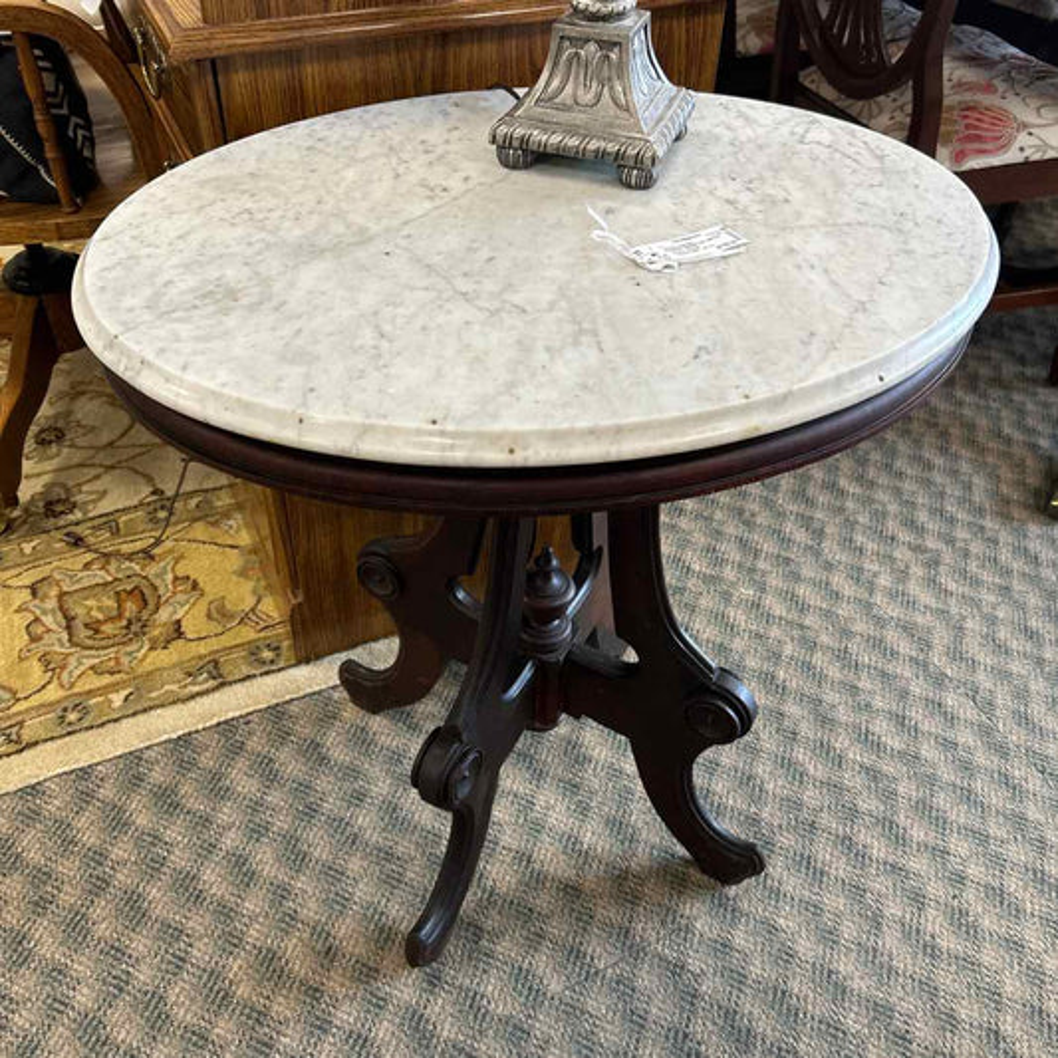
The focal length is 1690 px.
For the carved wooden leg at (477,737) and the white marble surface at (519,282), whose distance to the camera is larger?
the carved wooden leg
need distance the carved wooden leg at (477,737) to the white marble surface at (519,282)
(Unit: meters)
My estimate is 0.481 meters.
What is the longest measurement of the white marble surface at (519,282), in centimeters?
Best guess, 76.7 centimeters.
